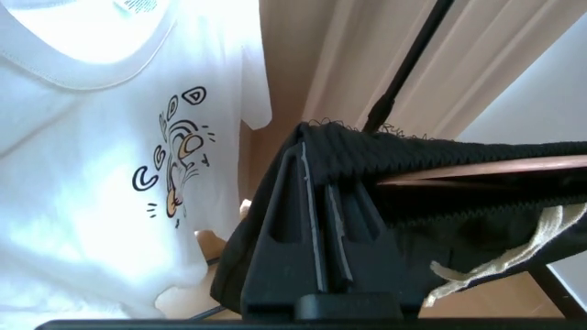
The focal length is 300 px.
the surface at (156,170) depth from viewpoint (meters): 0.35
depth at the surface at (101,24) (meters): 0.22
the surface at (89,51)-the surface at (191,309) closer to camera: surface at (89,51)
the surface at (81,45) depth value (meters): 0.21
